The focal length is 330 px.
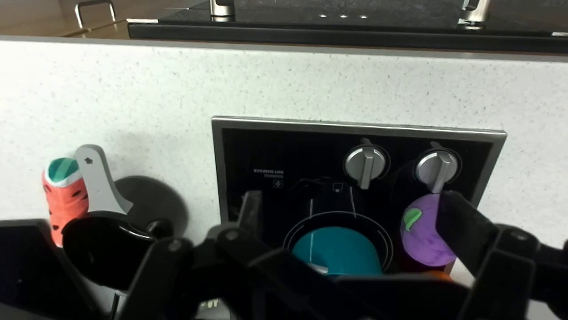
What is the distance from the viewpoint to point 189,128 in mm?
355

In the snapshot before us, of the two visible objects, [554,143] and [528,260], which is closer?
[528,260]

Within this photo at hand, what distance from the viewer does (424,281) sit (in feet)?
0.308

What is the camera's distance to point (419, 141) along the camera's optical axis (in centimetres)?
33.8

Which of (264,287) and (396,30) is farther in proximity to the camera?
(396,30)

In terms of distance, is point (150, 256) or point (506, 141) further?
point (506, 141)

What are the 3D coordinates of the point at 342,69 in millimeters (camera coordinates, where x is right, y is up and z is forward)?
(55, 88, 314)

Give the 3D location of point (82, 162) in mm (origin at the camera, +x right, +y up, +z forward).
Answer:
(-186, -2, 298)

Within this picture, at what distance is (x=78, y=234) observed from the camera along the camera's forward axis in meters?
0.331

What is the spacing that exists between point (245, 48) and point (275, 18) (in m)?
0.200

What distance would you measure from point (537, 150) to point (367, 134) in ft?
0.581

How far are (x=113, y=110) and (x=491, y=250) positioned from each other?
0.362 m

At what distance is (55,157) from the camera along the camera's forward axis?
38.8 cm

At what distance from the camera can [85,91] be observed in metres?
0.341

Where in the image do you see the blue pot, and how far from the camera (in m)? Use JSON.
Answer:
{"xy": [342, 249], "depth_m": 0.359}

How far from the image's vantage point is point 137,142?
0.368m

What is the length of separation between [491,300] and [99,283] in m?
0.404

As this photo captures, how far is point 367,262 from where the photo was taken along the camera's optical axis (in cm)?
35.2
